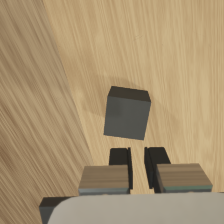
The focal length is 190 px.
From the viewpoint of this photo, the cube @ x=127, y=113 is 160 millimeters away.
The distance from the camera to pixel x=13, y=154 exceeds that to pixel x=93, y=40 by 56 millimeters.
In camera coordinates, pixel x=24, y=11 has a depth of 174 millimeters.
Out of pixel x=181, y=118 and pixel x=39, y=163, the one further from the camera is pixel x=39, y=163.
